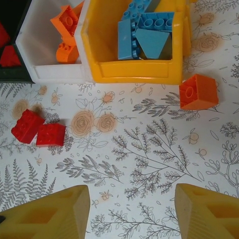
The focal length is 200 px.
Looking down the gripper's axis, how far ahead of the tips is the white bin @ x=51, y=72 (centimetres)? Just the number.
22.4
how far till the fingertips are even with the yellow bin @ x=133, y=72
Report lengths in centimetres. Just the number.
17.0
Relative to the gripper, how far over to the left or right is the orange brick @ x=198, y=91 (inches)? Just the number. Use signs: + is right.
+2.9
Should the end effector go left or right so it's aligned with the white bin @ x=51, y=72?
left
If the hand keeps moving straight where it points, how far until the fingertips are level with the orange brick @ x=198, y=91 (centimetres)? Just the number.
13.0
